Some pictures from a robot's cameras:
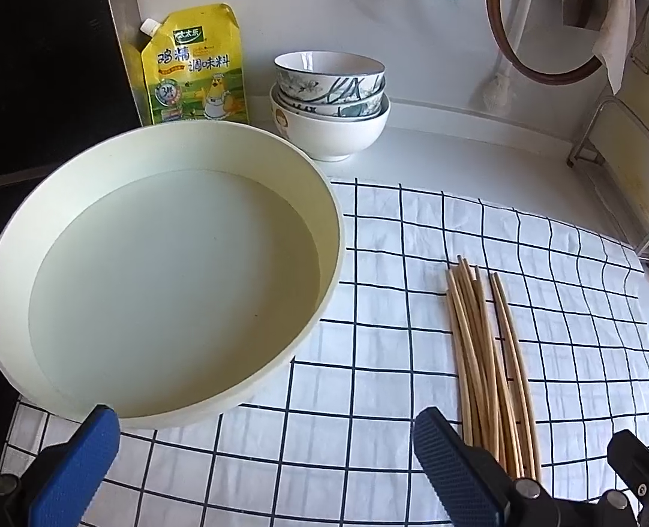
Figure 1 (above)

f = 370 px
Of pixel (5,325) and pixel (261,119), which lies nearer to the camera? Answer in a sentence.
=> Looking at pixel (5,325) and pixel (261,119), the camera sits closer to pixel (5,325).
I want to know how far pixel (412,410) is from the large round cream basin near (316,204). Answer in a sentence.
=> A straight line from pixel (412,410) to the large round cream basin near (316,204) would be 18 centimetres long.
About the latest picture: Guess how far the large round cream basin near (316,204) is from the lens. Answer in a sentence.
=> In camera coordinates, the large round cream basin near (316,204) has a depth of 30 centimetres.
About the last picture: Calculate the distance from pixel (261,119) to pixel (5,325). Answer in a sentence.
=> Taking depth into account, pixel (261,119) and pixel (5,325) are 39 centimetres apart.
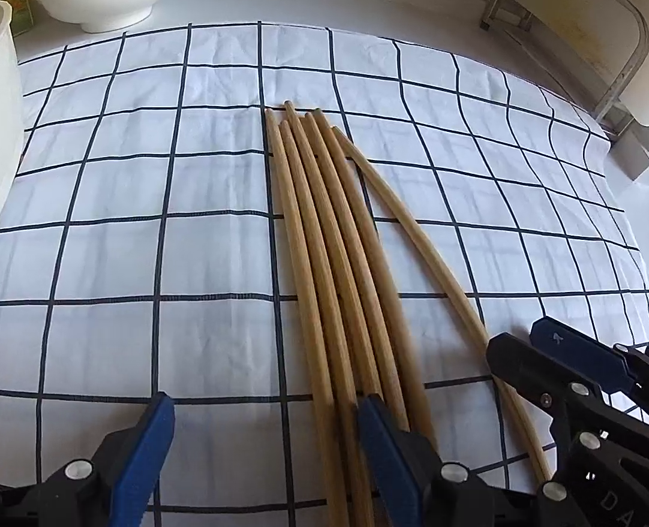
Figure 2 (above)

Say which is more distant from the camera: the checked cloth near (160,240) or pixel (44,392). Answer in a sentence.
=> Seen from the camera, of the checked cloth near (160,240) and pixel (44,392) the further one is the checked cloth near (160,240).
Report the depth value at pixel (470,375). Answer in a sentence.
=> The picture puts pixel (470,375) at a depth of 15 centimetres.
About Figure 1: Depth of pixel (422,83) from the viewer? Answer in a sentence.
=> By my estimate, pixel (422,83) is 46 centimetres from the camera.
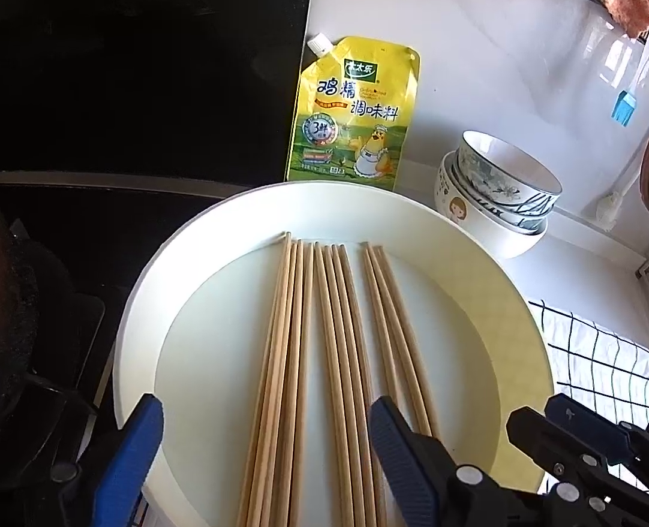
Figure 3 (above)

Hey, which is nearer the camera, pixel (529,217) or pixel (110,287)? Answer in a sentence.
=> Looking at pixel (529,217) and pixel (110,287), the camera sits closer to pixel (110,287).
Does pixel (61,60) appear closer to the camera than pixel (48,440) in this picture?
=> no
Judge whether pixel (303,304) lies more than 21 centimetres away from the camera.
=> yes
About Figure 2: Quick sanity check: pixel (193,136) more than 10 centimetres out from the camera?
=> yes
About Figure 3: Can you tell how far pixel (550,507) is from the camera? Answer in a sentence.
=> Relative to the camera, pixel (550,507) sits at a depth of 6 centimetres.
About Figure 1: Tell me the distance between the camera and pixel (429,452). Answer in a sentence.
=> The camera depth at pixel (429,452) is 10 centimetres.
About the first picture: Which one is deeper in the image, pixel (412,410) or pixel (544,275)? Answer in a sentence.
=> In terms of distance to the camera, between pixel (544,275) and pixel (412,410) the larger belongs to pixel (544,275).
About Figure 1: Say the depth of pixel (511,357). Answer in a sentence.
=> In camera coordinates, pixel (511,357) has a depth of 29 centimetres.
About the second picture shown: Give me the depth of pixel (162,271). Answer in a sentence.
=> The distance from the camera to pixel (162,271) is 13 centimetres.
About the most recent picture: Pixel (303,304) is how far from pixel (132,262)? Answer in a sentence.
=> distance from pixel (132,262) to pixel (303,304) is roughly 16 centimetres
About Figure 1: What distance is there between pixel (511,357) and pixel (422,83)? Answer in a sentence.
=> The segment joining pixel (511,357) and pixel (422,83) has a length of 37 centimetres.
